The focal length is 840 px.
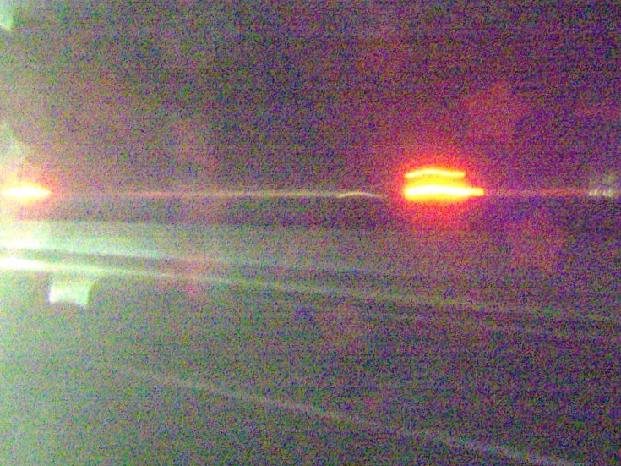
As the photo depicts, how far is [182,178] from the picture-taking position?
51110 mm

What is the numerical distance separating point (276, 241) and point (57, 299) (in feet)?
11.1

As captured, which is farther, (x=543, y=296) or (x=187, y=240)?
(x=187, y=240)

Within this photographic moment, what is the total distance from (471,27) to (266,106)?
14.9 meters

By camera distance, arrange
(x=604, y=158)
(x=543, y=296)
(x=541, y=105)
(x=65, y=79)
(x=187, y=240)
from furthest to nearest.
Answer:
(x=65, y=79) > (x=541, y=105) > (x=604, y=158) > (x=187, y=240) > (x=543, y=296)

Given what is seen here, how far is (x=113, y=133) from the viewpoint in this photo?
63.8 meters

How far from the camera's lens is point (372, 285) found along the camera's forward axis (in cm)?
1168

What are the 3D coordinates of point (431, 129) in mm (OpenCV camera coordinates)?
(6119, -5186, 43656)

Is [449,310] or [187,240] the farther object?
[187,240]

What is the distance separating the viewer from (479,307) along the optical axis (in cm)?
1070

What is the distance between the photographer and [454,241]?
1110 cm

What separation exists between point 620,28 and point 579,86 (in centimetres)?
1152

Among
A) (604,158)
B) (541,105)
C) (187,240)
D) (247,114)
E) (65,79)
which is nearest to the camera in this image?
(187,240)

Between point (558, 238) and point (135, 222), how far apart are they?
25.8 feet

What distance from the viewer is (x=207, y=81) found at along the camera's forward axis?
60344 millimetres

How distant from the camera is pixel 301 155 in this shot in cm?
4868

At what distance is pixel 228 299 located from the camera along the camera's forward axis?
37.9 feet

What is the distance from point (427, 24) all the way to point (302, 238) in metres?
40.4

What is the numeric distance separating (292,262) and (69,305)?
11.4 ft

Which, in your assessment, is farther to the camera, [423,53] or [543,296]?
[423,53]

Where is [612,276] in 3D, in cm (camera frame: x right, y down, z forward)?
(338, 46, 986)

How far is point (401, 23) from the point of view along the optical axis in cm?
5914

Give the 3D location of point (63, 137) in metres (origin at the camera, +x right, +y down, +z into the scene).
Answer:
(-20.05, -7.46, 66.52)
